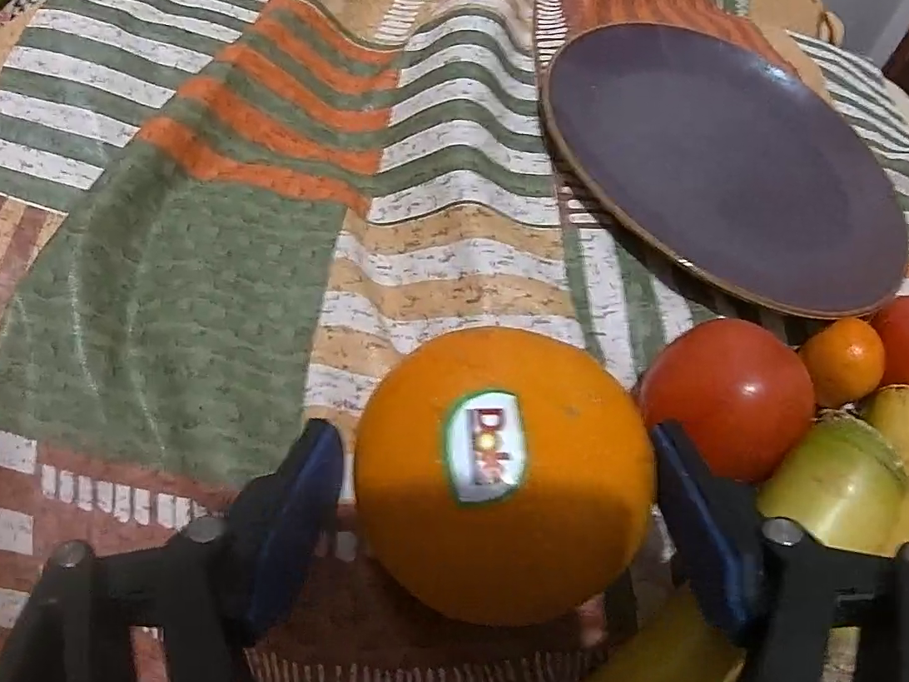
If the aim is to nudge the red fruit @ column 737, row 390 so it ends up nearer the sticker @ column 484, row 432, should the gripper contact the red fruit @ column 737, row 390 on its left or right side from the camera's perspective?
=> right
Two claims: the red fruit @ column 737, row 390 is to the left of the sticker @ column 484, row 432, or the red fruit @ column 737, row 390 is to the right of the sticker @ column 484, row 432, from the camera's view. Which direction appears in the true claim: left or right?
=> right
